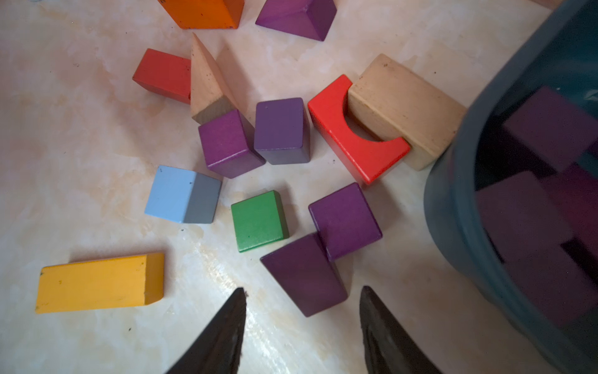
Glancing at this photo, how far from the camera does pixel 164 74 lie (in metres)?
0.168

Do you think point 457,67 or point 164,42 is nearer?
point 457,67

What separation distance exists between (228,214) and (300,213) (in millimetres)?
53

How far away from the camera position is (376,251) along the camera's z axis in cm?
12.9

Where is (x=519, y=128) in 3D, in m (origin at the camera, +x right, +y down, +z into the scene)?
(0.104, -0.022, 0.099)

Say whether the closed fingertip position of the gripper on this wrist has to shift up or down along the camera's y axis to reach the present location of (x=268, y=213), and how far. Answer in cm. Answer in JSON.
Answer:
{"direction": "up", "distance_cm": 3.1}

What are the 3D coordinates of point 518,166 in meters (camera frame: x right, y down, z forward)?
(0.113, -0.006, 0.108)

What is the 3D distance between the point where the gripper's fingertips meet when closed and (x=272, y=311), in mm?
50

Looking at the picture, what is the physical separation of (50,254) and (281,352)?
7.95 inches

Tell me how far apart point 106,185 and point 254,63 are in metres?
0.157

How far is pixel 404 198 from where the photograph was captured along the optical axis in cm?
13.2

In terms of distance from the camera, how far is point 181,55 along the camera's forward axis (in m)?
0.189

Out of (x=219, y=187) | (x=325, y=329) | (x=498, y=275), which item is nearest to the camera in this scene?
(x=498, y=275)

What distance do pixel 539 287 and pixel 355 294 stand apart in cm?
8.5

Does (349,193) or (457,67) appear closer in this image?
(349,193)

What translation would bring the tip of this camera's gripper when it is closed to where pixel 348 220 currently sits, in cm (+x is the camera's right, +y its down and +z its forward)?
(2.4, -3.1, 1.2)

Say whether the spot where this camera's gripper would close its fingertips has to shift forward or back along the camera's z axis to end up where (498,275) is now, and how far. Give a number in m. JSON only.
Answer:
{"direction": "back", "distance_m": 0.035}

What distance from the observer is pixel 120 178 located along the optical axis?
174mm

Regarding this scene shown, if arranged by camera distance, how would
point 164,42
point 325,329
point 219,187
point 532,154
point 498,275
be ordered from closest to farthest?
point 498,275 → point 532,154 → point 325,329 → point 219,187 → point 164,42

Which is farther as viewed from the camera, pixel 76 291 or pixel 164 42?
pixel 164 42

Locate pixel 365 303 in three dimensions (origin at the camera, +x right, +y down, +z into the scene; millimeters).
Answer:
(29, 52, 94)

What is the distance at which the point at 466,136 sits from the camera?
0.231ft

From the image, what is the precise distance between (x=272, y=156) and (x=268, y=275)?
7.2 centimetres

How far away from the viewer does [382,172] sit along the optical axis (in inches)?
4.39

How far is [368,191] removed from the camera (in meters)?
0.137

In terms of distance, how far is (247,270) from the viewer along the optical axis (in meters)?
0.141

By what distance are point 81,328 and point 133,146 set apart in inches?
5.18
